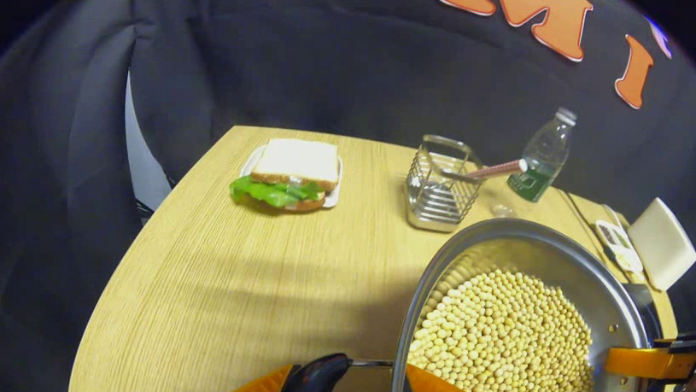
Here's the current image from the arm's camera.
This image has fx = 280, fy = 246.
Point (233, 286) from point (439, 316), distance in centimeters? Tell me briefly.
Straight line: 18.7 cm.
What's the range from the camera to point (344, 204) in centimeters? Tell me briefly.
Roughly 34.9 cm.
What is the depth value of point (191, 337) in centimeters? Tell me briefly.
About 17.9 cm.
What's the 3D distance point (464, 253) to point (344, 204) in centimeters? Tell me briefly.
Approximately 19.9 cm.
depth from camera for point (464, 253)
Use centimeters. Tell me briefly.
Close to 17.1 cm.
